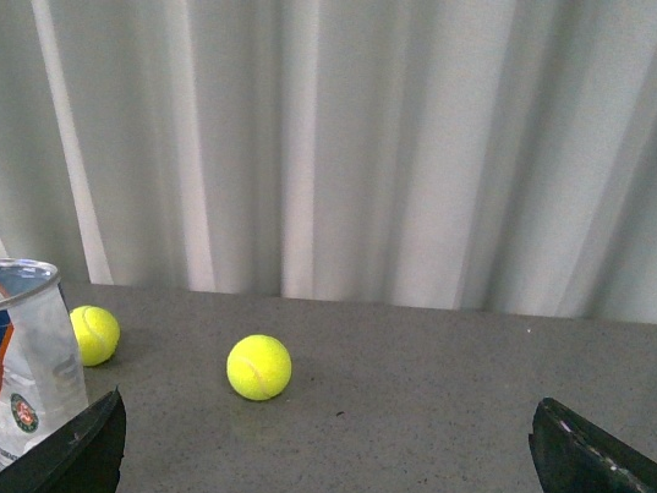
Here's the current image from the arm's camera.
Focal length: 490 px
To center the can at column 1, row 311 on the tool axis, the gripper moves 18.9 cm to the left and 9.3 cm down.
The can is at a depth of 31.2 cm.
